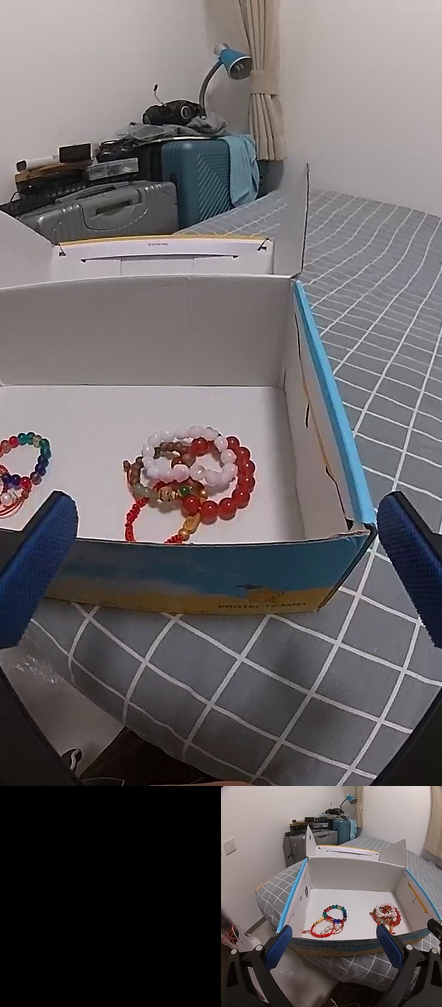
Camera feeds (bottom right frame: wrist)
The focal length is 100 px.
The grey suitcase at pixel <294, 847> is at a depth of 26.1 in.
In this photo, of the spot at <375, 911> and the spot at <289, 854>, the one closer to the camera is the spot at <375, 911>.
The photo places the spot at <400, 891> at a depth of 12.8 in.
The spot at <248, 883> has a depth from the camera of 24.4 in.
